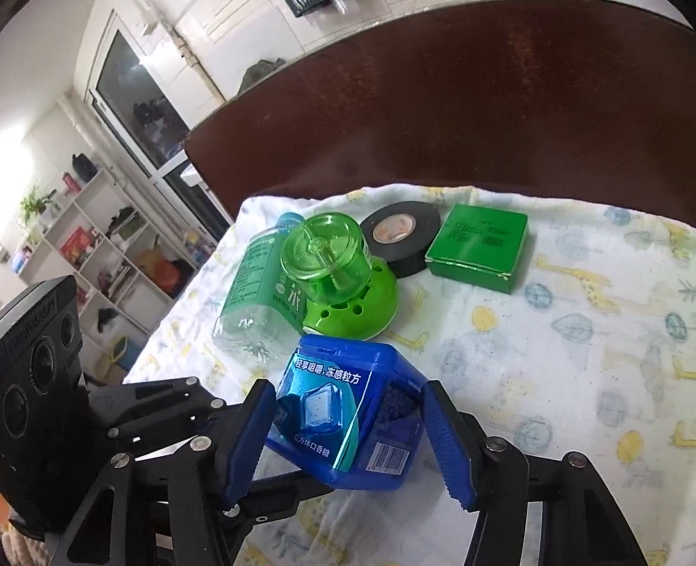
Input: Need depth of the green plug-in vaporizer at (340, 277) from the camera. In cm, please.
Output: ~14.4cm
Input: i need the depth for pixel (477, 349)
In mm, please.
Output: ~154mm
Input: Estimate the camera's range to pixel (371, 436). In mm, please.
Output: ~95mm
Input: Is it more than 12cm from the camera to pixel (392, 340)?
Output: yes
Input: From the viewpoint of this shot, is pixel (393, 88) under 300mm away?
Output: yes
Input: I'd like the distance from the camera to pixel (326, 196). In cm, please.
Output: ~31.2cm
